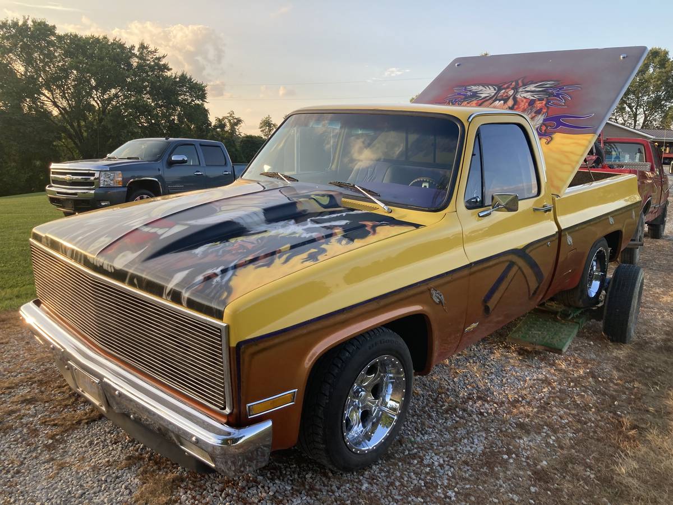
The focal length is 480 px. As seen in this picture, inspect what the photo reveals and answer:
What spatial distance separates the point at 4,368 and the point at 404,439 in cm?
313

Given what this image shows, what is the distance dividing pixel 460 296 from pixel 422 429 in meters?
0.95

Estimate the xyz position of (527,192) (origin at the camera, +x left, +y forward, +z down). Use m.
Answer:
(-1.48, 3.74, -0.46)

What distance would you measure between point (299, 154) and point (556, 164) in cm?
234

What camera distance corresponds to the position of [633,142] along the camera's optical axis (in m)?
10.1

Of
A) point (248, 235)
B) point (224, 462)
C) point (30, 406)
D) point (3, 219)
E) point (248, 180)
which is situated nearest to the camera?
point (224, 462)

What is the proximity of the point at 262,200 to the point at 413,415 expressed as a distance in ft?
5.88

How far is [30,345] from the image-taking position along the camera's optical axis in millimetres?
4215

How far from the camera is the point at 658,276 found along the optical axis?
24.6 ft

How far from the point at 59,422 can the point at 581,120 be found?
5007 mm

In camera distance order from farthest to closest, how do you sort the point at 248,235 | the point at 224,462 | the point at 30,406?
1. the point at 30,406
2. the point at 248,235
3. the point at 224,462

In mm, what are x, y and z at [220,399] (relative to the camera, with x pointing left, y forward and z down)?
(491, 2051, 624)

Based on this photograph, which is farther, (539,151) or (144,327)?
(539,151)

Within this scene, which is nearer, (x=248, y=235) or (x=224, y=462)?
(x=224, y=462)

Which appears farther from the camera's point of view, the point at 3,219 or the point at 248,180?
the point at 3,219

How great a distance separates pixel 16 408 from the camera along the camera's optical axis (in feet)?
10.6

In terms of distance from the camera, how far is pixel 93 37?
37.8m

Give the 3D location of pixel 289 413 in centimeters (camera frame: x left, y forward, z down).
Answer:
(22, 220, 73)

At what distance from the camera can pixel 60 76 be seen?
36.4 meters

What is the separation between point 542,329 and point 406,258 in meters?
2.67

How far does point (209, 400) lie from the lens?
6.86 feet

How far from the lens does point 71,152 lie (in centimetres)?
4159

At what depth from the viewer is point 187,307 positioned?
80.3 inches
